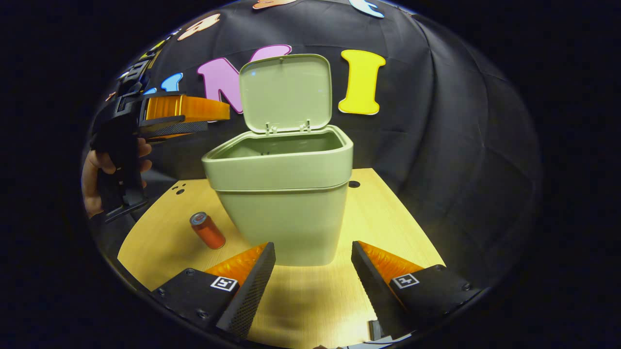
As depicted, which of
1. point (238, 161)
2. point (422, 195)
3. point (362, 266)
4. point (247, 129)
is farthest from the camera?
point (422, 195)

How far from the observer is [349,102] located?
0.464 metres

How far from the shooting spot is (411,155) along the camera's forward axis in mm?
614

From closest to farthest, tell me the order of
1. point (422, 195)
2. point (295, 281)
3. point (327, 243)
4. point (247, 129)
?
point (327, 243)
point (295, 281)
point (247, 129)
point (422, 195)

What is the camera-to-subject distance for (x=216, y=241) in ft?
1.072

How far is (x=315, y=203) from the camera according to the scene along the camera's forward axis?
18.2 cm

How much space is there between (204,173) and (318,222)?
753mm

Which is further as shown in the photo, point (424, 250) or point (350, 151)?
point (424, 250)

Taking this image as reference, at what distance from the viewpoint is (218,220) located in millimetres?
452

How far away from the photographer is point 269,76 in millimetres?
245

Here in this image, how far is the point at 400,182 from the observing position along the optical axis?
715 millimetres

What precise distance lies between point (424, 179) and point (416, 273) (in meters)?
0.686

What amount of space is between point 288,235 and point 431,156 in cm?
65.9

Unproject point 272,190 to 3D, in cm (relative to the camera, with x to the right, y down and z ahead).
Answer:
(-4.2, 1.3, 16.8)

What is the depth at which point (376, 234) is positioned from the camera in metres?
0.365

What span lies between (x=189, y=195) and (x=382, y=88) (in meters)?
0.981

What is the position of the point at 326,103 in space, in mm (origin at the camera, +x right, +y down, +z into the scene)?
(32, -178, 283)

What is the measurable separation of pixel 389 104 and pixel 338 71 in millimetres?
232

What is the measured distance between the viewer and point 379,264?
3.55 inches

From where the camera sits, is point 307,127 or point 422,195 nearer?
point 307,127

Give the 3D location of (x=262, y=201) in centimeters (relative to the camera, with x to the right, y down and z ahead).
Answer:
(-5.8, 2.9, 18.1)

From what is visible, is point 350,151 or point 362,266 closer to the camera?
point 362,266

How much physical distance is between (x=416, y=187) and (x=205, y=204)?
37.56 inches
